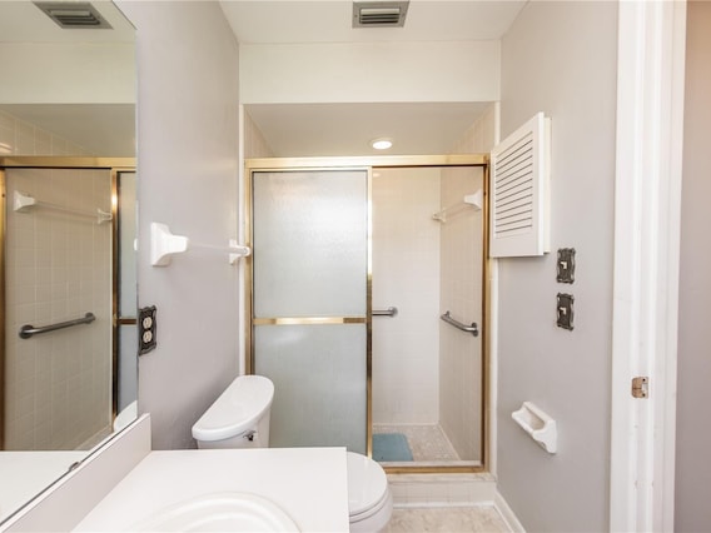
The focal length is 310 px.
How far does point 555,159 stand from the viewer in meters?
1.10

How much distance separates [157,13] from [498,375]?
6.72 feet

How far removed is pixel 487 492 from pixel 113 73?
2.32 meters

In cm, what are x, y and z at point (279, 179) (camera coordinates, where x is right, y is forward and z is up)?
(-42, 175, 49)

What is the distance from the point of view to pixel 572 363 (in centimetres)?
102

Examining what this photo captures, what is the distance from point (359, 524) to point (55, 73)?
1582mm

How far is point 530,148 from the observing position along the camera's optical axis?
1207 mm

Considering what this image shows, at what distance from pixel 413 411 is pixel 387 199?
1.83m

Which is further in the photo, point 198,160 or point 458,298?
point 458,298

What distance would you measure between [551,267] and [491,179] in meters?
0.66

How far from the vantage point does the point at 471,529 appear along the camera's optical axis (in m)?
1.47

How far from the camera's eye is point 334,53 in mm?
1663

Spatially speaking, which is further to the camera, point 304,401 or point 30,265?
point 304,401

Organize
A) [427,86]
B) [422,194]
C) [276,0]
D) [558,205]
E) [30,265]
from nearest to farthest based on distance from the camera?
[30,265], [558,205], [276,0], [427,86], [422,194]

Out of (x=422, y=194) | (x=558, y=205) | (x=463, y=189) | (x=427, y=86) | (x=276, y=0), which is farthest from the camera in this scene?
(x=422, y=194)

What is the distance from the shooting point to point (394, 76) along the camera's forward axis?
5.41 feet

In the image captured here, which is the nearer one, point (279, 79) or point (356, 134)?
point (279, 79)

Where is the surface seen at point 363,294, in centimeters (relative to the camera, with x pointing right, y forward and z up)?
(5, 173, -16)

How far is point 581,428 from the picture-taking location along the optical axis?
3.19ft

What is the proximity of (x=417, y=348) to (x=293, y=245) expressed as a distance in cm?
149

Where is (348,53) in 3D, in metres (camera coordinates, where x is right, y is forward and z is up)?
(-0.03, 1.66, 1.16)

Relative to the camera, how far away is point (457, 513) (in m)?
1.56

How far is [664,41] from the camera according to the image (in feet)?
2.43
